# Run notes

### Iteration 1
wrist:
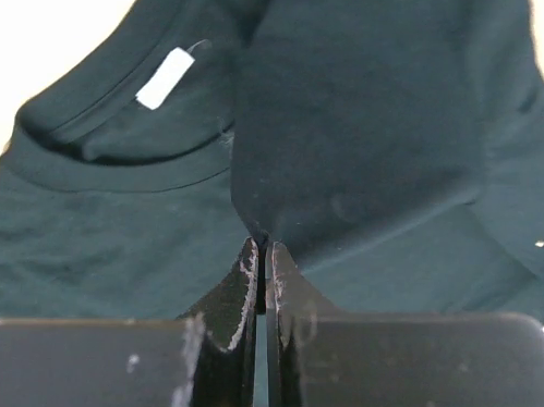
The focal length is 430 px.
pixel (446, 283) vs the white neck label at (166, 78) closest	The white neck label at (166, 78)
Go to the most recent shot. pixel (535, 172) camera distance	39.3 centimeters

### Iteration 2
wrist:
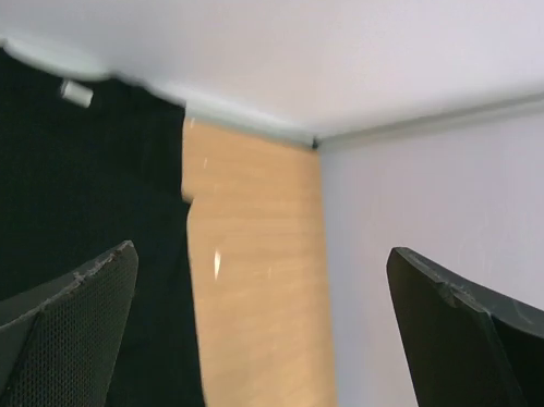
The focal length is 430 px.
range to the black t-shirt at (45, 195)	38.1 centimeters
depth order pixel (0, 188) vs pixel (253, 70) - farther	Pixel (253, 70)

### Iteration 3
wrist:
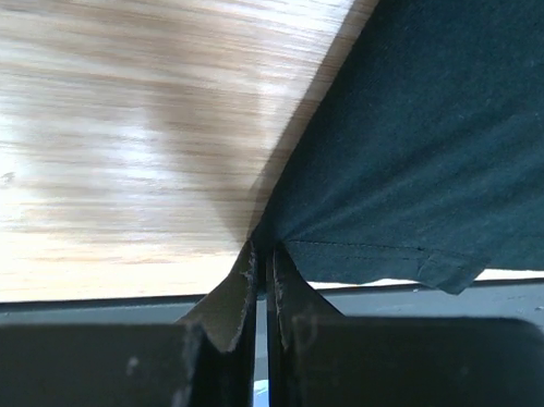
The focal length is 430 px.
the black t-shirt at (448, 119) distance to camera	11.5 centimeters

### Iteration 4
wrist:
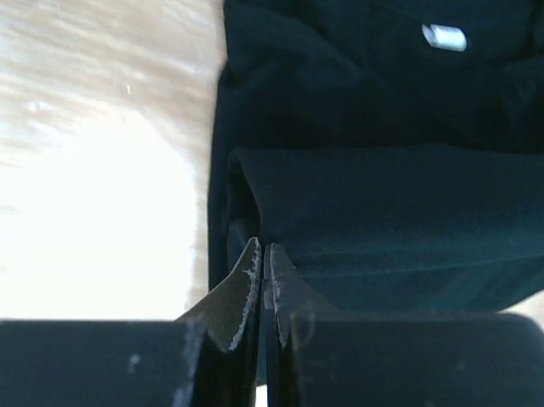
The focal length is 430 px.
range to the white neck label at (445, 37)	27.4 centimeters
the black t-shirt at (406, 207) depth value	20.6 centimeters
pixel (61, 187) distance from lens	23.7 centimeters
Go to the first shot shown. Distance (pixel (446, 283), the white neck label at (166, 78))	37.0 centimeters
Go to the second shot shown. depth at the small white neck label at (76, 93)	42.0 centimeters
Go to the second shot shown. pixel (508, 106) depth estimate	66.0 centimeters
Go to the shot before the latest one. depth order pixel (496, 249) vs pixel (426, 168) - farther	Pixel (496, 249)
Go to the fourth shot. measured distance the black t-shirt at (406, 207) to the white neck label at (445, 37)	13.8 centimeters
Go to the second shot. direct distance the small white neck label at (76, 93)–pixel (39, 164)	8.7 centimeters
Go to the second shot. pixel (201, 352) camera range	52.0 centimeters
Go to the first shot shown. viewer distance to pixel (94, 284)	28.9 centimeters
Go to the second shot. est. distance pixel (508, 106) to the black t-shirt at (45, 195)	65.3 centimeters
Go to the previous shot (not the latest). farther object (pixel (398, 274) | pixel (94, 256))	Pixel (398, 274)
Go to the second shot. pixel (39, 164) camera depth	37.9 centimeters
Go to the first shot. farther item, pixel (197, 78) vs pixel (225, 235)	Pixel (225, 235)
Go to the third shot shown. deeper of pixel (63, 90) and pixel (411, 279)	Pixel (411, 279)
